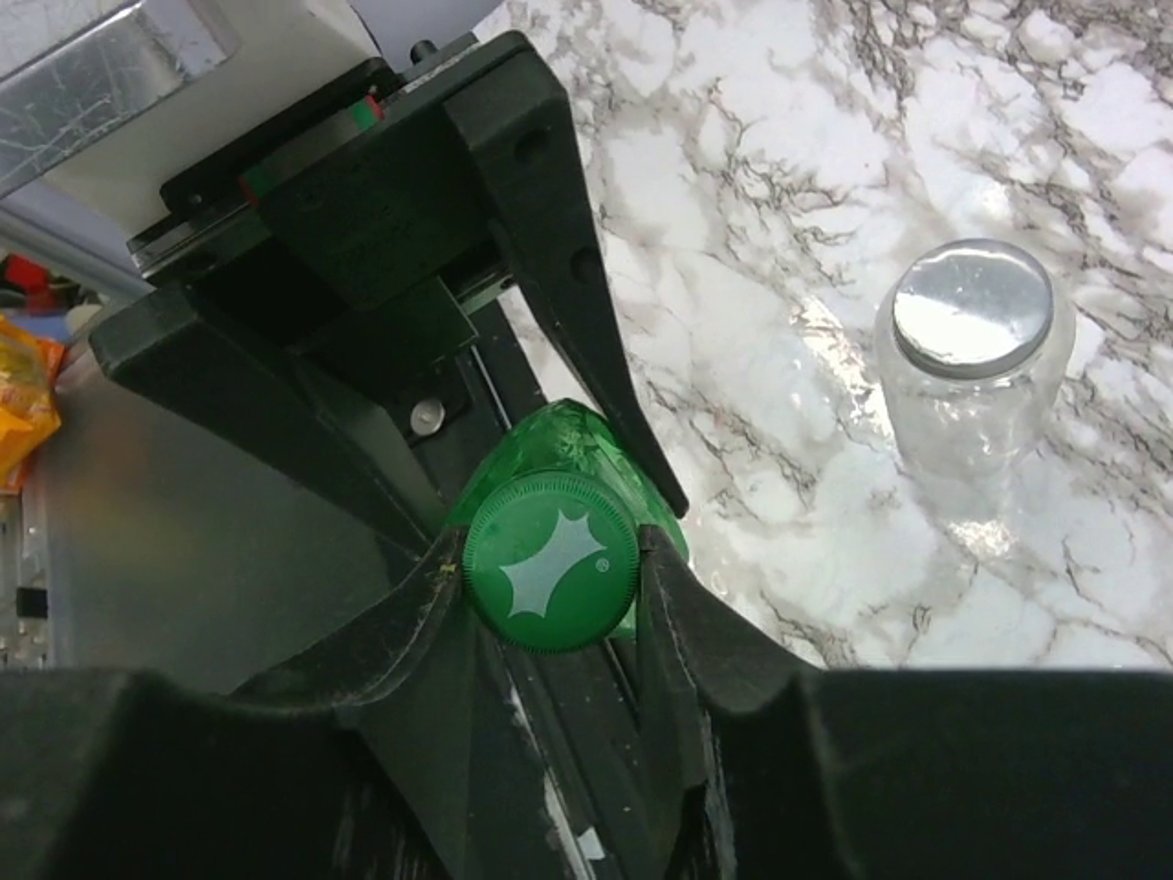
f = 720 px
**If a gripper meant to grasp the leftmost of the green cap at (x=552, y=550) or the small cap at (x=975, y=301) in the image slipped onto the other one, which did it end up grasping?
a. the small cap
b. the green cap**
a. the small cap

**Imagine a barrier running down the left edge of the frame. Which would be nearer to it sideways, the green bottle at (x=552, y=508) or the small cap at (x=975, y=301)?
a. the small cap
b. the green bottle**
b. the green bottle

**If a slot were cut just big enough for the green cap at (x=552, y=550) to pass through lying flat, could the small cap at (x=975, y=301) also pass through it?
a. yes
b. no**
b. no

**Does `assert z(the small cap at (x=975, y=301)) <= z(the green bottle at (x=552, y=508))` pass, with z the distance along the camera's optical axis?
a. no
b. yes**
a. no

